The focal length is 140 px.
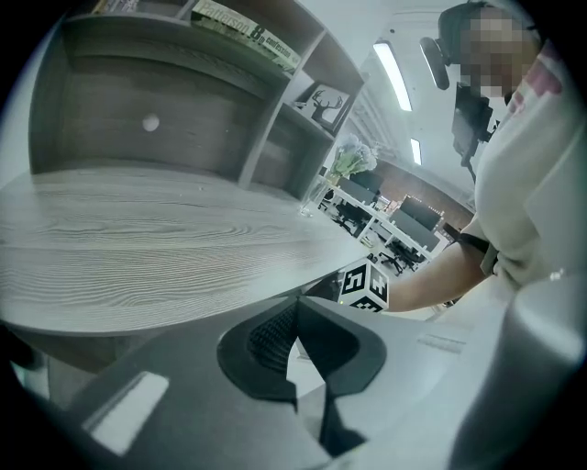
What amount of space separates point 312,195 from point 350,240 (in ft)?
0.645

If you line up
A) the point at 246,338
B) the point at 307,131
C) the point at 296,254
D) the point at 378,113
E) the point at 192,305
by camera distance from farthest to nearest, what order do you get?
the point at 378,113, the point at 307,131, the point at 296,254, the point at 192,305, the point at 246,338

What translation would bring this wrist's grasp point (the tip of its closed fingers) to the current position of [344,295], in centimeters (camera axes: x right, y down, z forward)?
(7.5, 5.7, 10.7)

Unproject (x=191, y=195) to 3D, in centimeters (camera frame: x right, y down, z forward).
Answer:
(-21.3, -7.2, 23.9)

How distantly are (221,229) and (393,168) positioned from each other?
18.112ft

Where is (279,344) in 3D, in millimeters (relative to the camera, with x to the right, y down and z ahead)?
(-11, 74, 74)

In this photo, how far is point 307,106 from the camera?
394 mm

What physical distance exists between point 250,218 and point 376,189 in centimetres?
256.6

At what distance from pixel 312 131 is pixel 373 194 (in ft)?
7.164

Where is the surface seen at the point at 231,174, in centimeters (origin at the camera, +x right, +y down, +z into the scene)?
(-23.1, -20.0, 45.4)

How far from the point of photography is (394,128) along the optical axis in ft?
8.270

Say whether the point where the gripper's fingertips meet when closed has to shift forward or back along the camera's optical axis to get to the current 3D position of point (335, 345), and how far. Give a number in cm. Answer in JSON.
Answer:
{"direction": "back", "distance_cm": 5.0}

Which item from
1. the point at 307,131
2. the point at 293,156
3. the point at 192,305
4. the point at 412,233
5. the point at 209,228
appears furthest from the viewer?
the point at 412,233

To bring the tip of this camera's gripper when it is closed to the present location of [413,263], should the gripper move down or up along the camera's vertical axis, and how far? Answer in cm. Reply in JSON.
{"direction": "down", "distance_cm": 77.5}

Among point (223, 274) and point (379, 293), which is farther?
point (379, 293)

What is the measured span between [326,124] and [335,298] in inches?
20.17

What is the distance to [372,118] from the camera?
2.657m

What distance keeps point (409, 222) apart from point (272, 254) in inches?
92.08

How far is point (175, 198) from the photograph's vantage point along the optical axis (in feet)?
0.672

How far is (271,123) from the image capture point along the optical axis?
0.308m

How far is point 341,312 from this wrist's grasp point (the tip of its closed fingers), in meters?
0.042

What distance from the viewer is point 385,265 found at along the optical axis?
2.489 meters

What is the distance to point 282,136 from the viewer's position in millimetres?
468

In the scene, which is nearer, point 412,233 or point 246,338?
point 246,338

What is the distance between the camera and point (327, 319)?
0.068m

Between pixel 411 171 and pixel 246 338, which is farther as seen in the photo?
pixel 411 171

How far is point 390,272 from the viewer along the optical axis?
2.333 m
